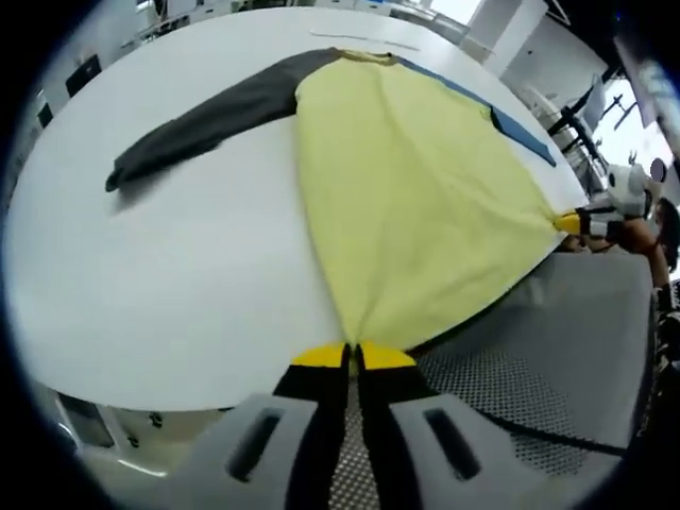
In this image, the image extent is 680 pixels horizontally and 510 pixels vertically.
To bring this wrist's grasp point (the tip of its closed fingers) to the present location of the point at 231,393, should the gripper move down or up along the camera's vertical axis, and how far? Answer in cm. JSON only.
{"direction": "down", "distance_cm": 4.2}

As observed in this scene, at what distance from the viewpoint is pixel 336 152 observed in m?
0.187

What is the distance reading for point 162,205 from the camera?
0.451 ft

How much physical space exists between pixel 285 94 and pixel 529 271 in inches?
13.70

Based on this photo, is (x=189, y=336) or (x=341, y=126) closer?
(x=189, y=336)

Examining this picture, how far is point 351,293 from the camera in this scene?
14.6cm

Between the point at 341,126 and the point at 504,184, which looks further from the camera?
the point at 504,184

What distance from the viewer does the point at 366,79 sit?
0.821 ft

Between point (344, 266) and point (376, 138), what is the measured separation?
5.40 inches

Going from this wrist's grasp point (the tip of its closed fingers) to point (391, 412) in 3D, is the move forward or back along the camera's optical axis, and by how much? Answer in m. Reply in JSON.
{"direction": "back", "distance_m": 0.069}

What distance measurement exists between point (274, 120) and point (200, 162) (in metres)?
0.086

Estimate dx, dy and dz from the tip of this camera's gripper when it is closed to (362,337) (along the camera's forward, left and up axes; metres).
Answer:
(0.011, -0.011, -0.006)

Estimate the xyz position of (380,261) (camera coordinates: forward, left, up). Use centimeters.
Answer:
(15.6, -2.2, -0.8)

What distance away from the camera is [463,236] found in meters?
0.184

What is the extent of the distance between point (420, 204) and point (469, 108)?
0.283 metres

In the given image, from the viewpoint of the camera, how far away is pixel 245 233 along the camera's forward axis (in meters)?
0.148

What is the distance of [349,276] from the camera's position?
0.150 m

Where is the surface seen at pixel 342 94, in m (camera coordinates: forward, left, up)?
(0.224, 0.009, 0.188)

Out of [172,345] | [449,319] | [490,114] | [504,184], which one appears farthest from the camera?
[490,114]

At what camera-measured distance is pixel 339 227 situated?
0.163 metres

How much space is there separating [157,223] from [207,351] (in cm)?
11.0

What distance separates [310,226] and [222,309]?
86mm

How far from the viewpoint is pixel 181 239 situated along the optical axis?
0.134 meters

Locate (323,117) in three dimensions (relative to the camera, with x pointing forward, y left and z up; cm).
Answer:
(20.0, 2.7, 13.6)

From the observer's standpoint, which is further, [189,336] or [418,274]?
[418,274]

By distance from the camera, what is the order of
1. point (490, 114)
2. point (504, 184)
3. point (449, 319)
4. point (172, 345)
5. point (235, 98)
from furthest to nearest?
1. point (490, 114)
2. point (504, 184)
3. point (235, 98)
4. point (449, 319)
5. point (172, 345)

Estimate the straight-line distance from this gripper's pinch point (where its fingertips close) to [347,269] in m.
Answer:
0.046
